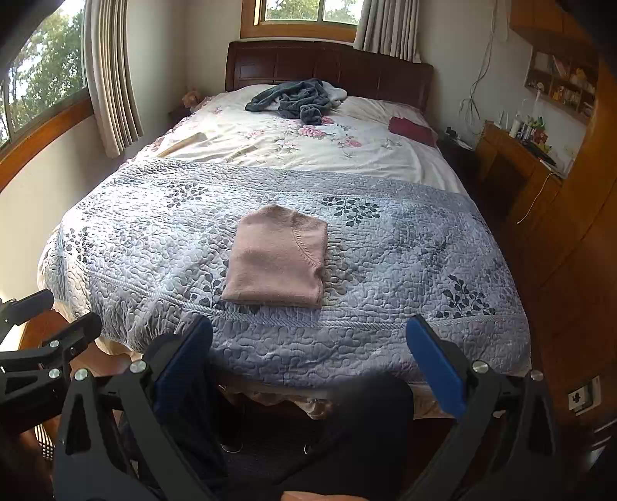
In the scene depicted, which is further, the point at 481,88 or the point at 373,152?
the point at 481,88

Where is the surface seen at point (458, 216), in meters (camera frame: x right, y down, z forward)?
(0.568, -0.138, 0.769)

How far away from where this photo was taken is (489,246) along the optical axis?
0.672m

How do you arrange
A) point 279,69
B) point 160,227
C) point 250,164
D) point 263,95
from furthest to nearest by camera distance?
point 279,69 → point 263,95 → point 250,164 → point 160,227

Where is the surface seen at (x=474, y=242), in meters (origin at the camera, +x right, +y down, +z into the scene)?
(0.572, -0.033, 0.679)

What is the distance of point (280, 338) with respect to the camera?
45.8 centimetres

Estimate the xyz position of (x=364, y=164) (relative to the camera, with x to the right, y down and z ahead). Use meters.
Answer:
(0.247, -0.391, 0.988)

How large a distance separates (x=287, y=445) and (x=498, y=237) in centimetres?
210.5

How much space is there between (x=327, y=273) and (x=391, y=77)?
6.202 feet

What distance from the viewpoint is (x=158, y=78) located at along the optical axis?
1.299m

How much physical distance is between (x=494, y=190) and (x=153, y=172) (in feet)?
8.686

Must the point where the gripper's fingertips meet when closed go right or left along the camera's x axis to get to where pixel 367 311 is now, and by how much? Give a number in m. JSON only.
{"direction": "right", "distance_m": 0.126}

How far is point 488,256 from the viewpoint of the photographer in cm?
63.8

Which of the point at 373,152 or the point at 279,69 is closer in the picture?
the point at 373,152

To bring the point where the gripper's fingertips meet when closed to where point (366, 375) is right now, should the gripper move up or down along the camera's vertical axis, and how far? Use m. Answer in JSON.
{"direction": "down", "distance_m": 0.205}

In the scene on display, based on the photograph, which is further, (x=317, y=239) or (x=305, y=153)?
(x=305, y=153)

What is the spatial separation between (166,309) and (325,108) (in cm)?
149.2

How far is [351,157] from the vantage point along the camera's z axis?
40.72 inches

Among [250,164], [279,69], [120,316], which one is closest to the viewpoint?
[120,316]

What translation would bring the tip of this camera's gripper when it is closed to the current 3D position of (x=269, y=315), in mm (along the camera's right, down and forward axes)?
(-87, 100, 365)

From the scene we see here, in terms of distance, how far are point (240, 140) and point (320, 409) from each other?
3.872 ft

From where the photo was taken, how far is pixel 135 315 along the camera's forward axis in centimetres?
44.9

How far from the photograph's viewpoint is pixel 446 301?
1.702ft

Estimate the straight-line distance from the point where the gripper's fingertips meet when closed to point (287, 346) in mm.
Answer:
358

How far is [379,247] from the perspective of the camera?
632 millimetres

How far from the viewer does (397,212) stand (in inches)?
29.51

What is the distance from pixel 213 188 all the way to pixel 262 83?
4.977 ft
